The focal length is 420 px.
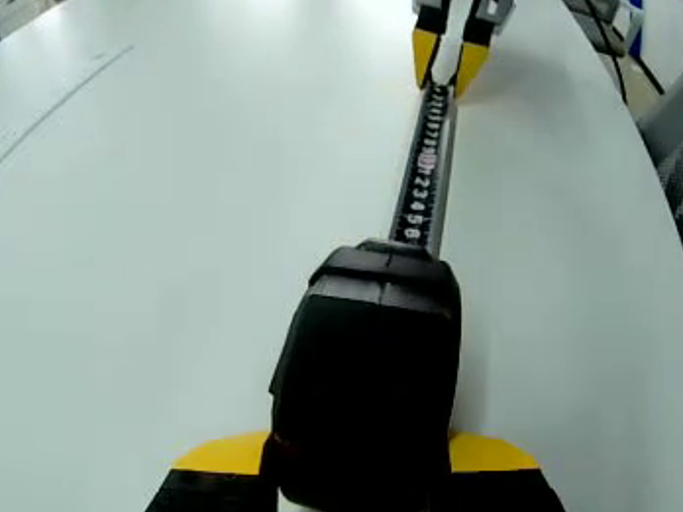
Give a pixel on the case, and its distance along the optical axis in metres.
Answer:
(366,373), 0.088 metres

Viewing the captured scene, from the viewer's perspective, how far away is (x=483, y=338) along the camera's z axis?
0.624 ft

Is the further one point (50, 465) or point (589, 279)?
point (589, 279)

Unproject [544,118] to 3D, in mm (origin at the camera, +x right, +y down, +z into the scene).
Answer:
(171, -116, 306)

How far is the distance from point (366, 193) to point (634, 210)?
0.193 metres

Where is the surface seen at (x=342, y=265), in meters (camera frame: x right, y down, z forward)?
(0.000, 0.002, 0.102)

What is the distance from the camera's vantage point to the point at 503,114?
0.309 m

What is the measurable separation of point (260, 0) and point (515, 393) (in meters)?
0.601

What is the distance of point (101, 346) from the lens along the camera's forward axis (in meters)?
0.189

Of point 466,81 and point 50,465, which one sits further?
point 466,81

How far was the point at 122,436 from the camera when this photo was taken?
16.0 centimetres

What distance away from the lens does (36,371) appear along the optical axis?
178 millimetres

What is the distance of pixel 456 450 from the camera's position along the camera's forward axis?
10.0 cm

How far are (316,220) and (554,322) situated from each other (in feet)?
0.471

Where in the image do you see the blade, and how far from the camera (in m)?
[426, 155], 0.263 m

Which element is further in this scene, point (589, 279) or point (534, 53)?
point (534, 53)

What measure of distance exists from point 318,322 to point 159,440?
125 millimetres

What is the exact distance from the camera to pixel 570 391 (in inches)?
6.68

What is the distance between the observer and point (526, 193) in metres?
0.250
